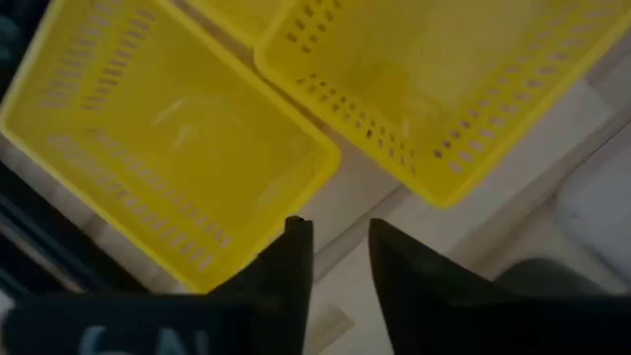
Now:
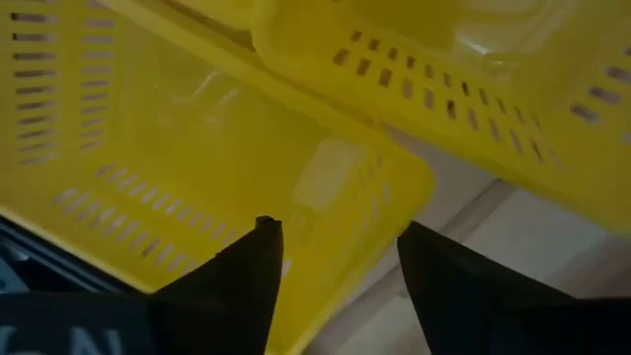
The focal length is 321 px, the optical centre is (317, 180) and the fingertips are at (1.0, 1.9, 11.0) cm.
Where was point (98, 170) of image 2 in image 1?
[89, 128]
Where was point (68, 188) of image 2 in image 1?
[63, 133]
